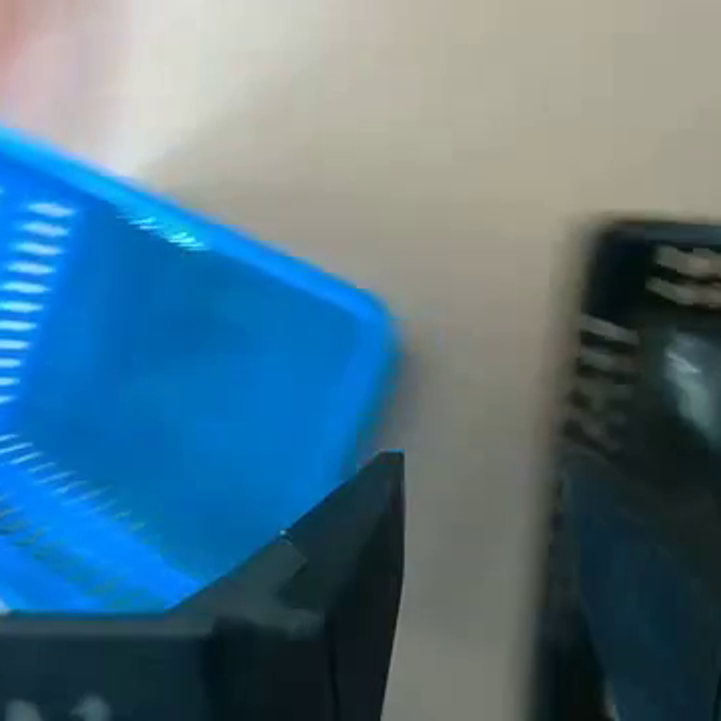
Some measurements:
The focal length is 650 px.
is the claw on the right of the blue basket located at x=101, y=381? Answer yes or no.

yes

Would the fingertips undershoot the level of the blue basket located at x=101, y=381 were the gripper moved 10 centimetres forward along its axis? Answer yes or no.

yes

